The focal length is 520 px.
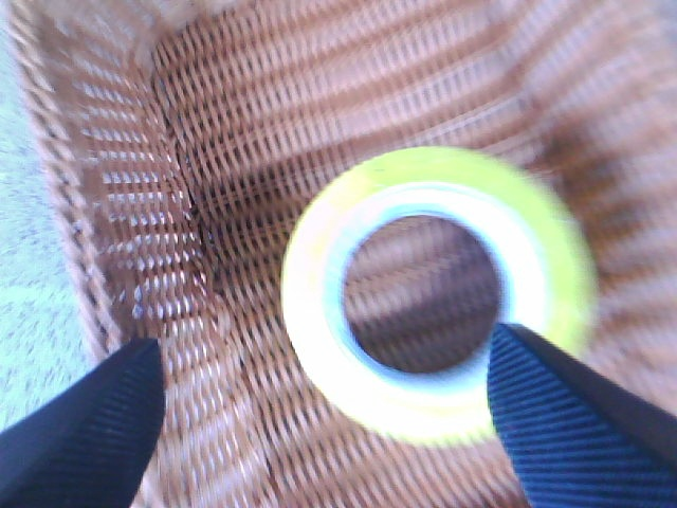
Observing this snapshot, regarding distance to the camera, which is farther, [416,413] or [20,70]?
[20,70]

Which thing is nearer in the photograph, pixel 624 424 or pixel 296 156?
pixel 624 424

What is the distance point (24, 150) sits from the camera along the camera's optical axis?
0.30 metres

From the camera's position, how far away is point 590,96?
214 mm

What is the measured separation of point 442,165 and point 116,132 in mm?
158

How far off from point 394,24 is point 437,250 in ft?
0.39

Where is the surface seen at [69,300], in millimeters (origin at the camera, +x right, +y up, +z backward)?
(-148, -38, -288)

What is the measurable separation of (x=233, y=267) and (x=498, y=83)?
0.533ft

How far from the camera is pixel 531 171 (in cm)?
25.3

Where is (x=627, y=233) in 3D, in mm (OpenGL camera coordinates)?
(119, -1, -216)

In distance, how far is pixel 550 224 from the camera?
204 millimetres

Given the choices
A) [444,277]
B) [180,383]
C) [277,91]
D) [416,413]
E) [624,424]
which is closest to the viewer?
[624,424]

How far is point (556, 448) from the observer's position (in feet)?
0.28

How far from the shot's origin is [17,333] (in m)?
0.29

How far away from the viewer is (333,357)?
205 millimetres

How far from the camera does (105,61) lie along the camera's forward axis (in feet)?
0.87

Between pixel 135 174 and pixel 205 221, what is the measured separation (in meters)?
0.04

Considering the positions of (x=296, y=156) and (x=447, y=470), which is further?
(x=296, y=156)

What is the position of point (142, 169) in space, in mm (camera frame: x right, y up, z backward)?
(-97, 30, -258)

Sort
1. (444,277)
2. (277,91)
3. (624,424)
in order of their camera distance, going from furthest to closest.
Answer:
1. (277,91)
2. (444,277)
3. (624,424)

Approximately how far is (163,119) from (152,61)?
3.3 centimetres

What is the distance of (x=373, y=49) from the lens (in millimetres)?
270

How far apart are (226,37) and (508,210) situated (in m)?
0.18
